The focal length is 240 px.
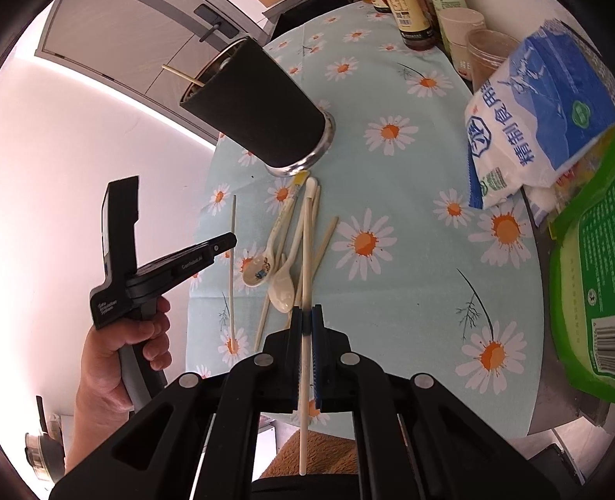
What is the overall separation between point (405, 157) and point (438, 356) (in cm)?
19.1

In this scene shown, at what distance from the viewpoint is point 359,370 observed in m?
0.072

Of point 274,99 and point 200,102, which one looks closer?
point 200,102

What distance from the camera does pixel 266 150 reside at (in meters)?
0.266

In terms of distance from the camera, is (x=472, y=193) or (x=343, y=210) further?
(x=343, y=210)

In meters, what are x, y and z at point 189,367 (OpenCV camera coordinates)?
(-0.198, 0.197, 0.331)

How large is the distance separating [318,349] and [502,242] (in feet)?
0.584

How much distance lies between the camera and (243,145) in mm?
262

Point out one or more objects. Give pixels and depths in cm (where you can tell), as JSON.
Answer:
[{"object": "cup", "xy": [260, 117], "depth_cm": 21.7}, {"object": "green packet", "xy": [587, 288]}]

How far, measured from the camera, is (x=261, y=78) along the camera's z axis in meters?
0.186

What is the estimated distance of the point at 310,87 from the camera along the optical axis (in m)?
0.338

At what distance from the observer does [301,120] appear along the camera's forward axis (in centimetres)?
24.6

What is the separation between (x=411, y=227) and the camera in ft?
0.662

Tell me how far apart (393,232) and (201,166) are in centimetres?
177.0

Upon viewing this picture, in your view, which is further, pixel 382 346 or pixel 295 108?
pixel 295 108

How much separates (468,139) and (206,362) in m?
0.440

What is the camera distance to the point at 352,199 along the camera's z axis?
0.243 metres

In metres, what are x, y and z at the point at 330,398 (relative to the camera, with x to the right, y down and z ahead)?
(0.007, 0.047, 0.065)
